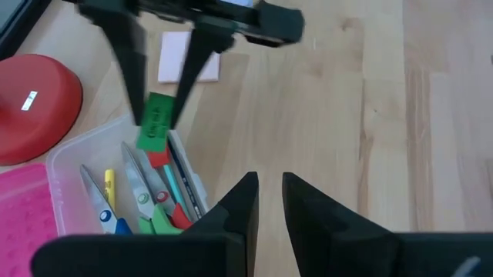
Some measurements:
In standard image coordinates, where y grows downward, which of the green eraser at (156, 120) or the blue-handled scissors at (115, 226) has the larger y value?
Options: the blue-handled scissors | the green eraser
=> the blue-handled scissors
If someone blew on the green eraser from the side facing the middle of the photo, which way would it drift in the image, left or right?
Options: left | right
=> left
